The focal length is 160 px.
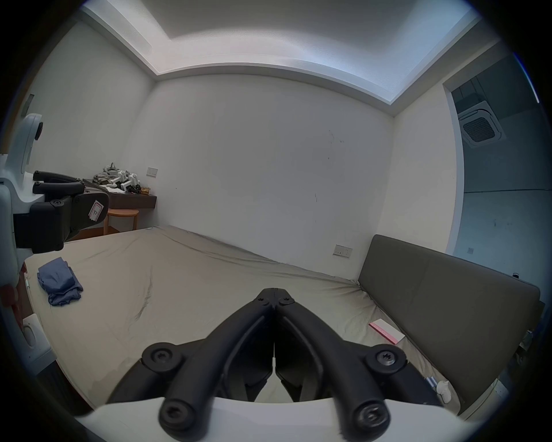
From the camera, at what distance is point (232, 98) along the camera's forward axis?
136.8 cm

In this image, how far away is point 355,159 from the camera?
1363 mm

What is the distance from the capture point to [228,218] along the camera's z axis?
1.456m

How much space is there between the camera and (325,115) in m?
1.344

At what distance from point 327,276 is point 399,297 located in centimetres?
68.6

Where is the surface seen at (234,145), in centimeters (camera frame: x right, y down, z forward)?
(-39.4, -71.4, 140.7)

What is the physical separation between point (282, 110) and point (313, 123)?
33.7 centimetres

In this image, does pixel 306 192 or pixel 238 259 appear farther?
pixel 306 192

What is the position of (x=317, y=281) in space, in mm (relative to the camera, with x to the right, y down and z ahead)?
(330, 478, 1220)

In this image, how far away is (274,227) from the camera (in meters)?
1.442

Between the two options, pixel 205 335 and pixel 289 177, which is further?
pixel 289 177

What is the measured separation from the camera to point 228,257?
1199 millimetres

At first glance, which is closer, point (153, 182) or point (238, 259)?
point (238, 259)

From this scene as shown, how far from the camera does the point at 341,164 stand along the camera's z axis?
1375mm

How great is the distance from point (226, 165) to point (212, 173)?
0.150 metres

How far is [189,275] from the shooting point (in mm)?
772

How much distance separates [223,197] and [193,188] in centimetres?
35.0
